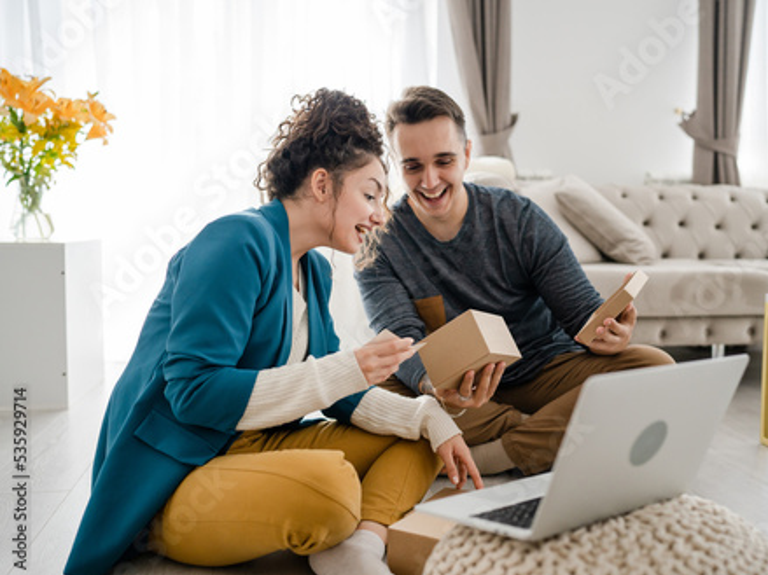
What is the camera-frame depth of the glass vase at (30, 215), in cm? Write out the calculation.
Edge pixels: (32, 184), (32, 240)
Real span across the line of sight ≈ 19.4 cm
Span in the image = 240 − 184 = 56 px
Focal length ≈ 730 px
Distance = focal length × real span ÷ span in the image = 730 × 19.4 ÷ 56 = 252.9 cm
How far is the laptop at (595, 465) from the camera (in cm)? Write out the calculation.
Edge pixels: (416, 507), (727, 407)
Real span across the line of sight ≈ 33.6 cm
Span in the image = √((727 − 416)² + (507 − 407)²) = 327 px
Distance = focal length × real span ÷ span in the image = 730 × 33.6 ÷ 327 = 75.0 cm
